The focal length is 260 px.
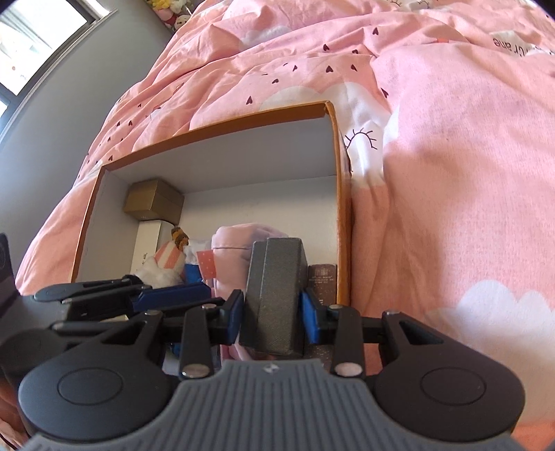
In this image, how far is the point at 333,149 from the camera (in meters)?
0.235

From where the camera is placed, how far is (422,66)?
0.601ft

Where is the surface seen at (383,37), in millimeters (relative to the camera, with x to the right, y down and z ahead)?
(163, -291, 280)

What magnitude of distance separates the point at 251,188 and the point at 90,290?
21.8cm

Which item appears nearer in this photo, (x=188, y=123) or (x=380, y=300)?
(x=380, y=300)

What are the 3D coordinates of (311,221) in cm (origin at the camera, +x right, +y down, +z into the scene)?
(3.9, -1.3, 27.2)

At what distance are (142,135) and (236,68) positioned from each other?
23.1cm

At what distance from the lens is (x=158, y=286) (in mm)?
243

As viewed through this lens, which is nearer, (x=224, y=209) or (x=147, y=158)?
(x=147, y=158)

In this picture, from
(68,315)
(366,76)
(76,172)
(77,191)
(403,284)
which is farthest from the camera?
(76,172)

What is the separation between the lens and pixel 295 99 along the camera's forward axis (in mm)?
300

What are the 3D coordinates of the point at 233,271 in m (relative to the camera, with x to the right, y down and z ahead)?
(-0.030, 0.028, 0.187)

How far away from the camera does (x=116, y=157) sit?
449mm

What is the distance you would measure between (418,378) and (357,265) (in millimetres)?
172

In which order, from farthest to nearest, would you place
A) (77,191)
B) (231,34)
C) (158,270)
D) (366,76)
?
(231,34)
(77,191)
(366,76)
(158,270)

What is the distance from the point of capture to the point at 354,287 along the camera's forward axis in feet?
0.684

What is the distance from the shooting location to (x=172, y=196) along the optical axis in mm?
338

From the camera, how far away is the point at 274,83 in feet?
1.053

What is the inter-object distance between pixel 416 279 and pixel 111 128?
671 millimetres

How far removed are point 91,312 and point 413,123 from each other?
0.998 feet

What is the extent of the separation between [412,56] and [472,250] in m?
0.213

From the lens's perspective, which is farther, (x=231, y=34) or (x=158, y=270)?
(x=231, y=34)

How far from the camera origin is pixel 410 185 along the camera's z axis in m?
0.184
